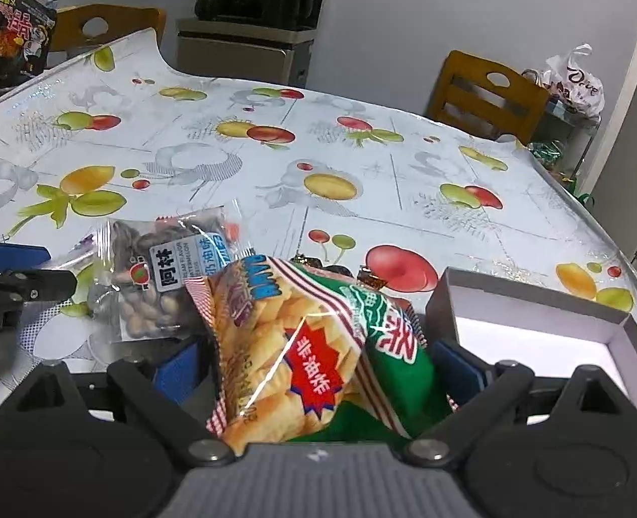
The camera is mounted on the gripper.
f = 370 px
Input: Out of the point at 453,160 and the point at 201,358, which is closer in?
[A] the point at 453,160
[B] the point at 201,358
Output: [B] the point at 201,358
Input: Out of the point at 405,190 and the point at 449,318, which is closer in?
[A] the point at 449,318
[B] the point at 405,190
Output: [A] the point at 449,318
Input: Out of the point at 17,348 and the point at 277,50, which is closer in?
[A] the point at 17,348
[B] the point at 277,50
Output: [A] the point at 17,348
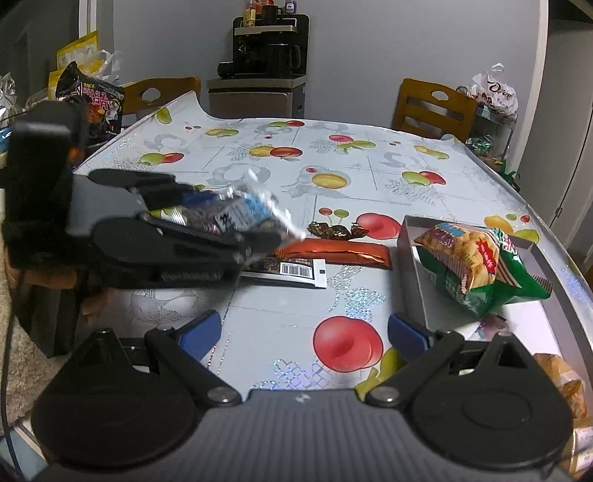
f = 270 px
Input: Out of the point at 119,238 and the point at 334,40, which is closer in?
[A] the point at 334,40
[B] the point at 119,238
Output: [B] the point at 119,238
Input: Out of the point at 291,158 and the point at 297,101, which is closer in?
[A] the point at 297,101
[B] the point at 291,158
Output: [B] the point at 291,158
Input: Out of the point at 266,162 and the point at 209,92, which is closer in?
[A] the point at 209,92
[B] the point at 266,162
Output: [B] the point at 266,162
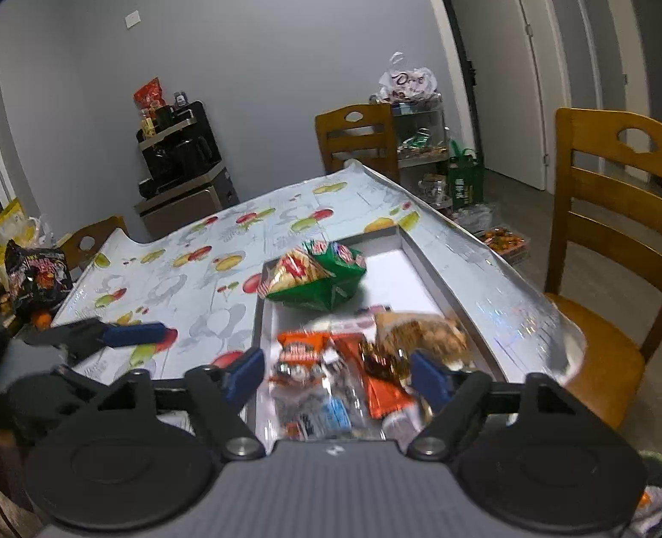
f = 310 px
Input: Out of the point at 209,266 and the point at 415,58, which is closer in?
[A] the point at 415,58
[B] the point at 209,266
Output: [B] the point at 209,266
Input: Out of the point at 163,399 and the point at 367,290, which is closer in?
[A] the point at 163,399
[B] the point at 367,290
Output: [A] the point at 163,399
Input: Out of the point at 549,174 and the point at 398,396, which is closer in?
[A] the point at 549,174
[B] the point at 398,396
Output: [B] the point at 398,396
